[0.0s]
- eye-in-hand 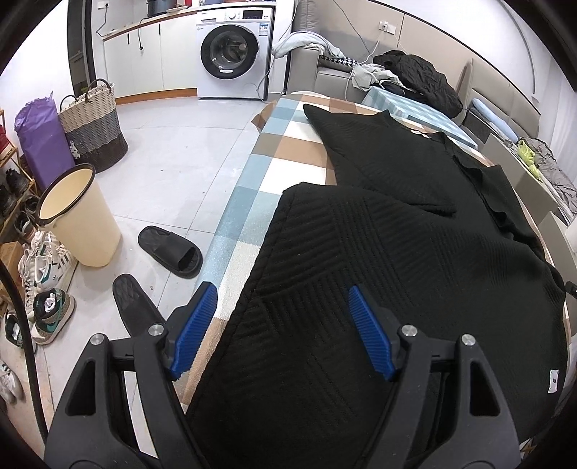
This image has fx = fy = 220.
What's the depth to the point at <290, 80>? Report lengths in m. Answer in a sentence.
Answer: The camera is 1.6 m from the point at <290, 80>.
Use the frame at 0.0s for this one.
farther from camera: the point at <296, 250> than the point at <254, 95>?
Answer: Nope
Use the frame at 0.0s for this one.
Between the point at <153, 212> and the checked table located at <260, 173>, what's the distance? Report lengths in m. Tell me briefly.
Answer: Looks like 0.9 m.
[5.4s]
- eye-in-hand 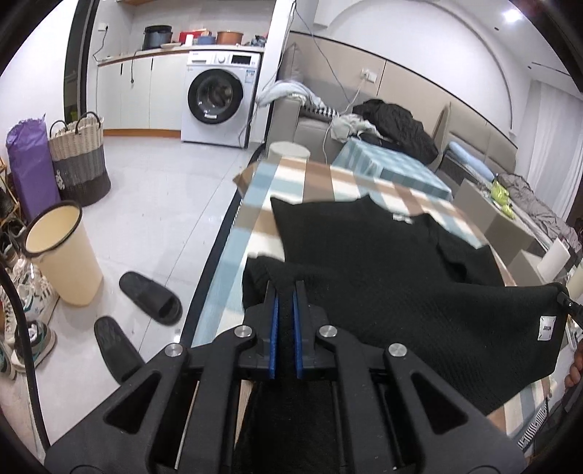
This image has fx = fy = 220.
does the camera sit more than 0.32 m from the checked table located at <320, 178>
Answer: Yep
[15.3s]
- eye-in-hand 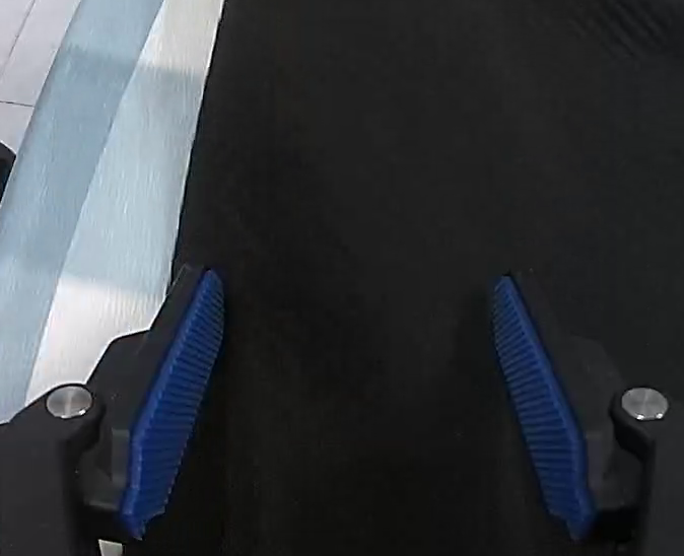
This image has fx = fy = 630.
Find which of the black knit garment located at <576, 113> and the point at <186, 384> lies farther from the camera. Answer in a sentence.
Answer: The black knit garment located at <576, 113> is the farther one.
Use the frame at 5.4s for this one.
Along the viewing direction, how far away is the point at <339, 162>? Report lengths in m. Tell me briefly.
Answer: Depth: 1.8 m.
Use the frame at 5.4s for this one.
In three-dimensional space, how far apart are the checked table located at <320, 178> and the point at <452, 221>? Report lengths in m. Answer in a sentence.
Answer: That's roughly 0.5 m.
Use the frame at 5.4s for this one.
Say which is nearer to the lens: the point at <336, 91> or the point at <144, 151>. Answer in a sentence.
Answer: The point at <144, 151> is closer to the camera.
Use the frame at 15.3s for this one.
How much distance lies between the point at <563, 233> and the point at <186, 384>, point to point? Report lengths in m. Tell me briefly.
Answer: Looks like 0.1 m.
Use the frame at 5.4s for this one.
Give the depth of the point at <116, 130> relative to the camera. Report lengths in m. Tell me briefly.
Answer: Around 2.1 m.
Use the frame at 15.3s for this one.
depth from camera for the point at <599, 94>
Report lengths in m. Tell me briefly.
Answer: About 0.2 m.
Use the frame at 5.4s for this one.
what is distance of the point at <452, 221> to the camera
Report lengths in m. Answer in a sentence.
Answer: The depth is 0.6 m.
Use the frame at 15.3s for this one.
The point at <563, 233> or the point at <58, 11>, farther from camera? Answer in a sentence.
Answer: The point at <58, 11> is further.
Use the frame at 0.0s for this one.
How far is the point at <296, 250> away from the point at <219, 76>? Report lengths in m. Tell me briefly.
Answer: 2.3 m
